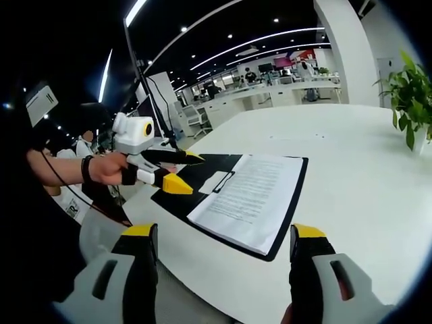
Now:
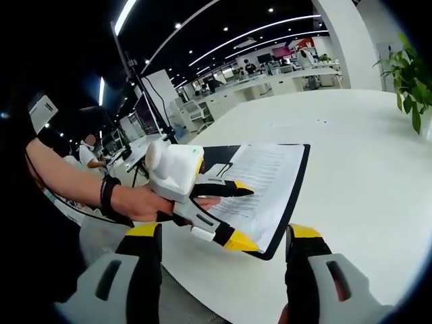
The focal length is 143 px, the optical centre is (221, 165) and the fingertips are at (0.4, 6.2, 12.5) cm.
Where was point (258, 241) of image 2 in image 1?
[261, 244]
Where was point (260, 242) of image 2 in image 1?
[263, 246]
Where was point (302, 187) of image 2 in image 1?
[300, 196]
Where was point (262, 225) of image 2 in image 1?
[264, 230]
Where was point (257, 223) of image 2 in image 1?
[259, 228]
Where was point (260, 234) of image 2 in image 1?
[262, 239]
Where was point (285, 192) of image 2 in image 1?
[285, 200]
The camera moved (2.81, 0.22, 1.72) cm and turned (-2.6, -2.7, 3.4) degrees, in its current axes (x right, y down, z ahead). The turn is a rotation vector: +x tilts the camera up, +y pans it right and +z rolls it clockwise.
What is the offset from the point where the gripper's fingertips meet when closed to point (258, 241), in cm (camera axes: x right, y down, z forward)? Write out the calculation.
Same point in image 1: (261, 244)
Lens distortion: too large to triangulate
Estimated depth ≈ 20.0 cm
Right of the camera ≈ 6.0 cm
Down from the camera ≈ 12.2 cm
Offset = (right, down, depth) − fingertips = (6.0, 12.2, 20.0) − (0.4, 6.2, 12.5) = (5.6, 6.0, 7.5) cm
Between the fingers? no
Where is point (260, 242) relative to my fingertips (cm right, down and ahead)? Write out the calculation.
Same point in image 1: (263, 246)
Lens distortion: too large to triangulate
Estimated depth ≈ 19.8 cm
Right of the camera ≈ 6.3 cm
Down from the camera ≈ 12.4 cm
Offset = (right, down, depth) − fingertips = (6.3, 12.4, 19.8) − (0.4, 6.2, 12.5) = (5.9, 6.2, 7.3) cm
Between the fingers? no
